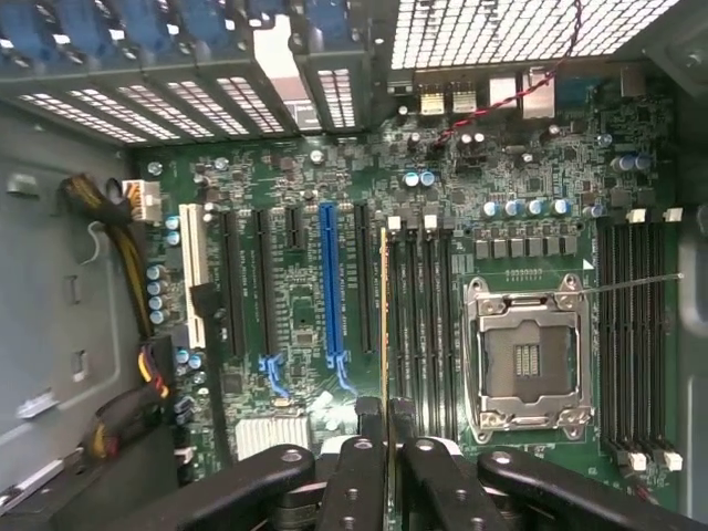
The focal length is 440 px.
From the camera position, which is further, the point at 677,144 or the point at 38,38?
the point at 677,144

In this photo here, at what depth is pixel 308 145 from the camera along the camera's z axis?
263 mm

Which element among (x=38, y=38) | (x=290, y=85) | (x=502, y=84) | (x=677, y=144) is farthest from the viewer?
(x=677, y=144)

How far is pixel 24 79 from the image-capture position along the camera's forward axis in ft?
0.523

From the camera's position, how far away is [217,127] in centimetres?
23.5

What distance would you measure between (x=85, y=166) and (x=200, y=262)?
3.06 inches

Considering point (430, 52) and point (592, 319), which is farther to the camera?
point (592, 319)

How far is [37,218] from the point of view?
19.2 centimetres

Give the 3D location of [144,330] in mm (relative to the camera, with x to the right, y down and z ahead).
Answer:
(-129, 37, 269)

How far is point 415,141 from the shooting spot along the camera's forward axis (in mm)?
249

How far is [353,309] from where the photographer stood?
0.267m

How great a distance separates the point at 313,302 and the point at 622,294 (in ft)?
0.604

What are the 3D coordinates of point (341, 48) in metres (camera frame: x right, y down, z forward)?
(-0.004, -0.078, 0.152)

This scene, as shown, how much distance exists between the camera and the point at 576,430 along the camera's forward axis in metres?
0.267

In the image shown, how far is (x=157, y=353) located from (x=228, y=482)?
0.187 m

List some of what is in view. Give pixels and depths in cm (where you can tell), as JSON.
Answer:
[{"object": "ram", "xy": [385, 322]}, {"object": "silver processor socket", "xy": [526, 353], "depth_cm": 26.2}]

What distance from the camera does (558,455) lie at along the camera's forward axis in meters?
0.268

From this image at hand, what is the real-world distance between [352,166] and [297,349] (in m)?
0.117
